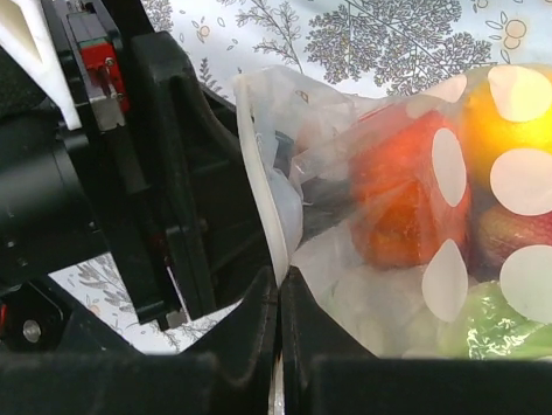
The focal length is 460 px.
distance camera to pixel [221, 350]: 8.1 centimeters.
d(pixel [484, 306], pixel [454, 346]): 2.0 centimeters.
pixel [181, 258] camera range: 14.9 centimeters.
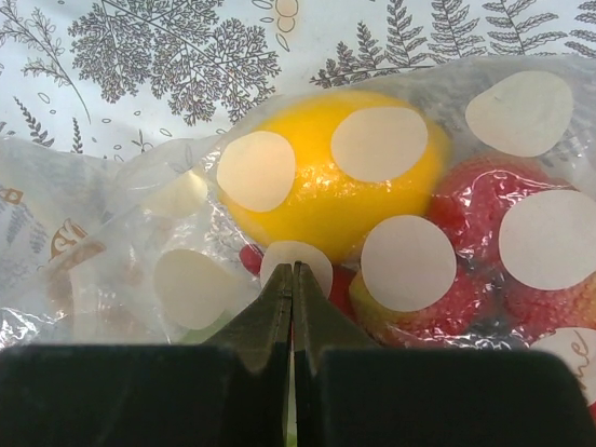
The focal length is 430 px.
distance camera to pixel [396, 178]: 13.0 centimeters.
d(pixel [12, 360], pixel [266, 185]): 11.3 centimeters.
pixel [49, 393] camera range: 3.2 centimeters.
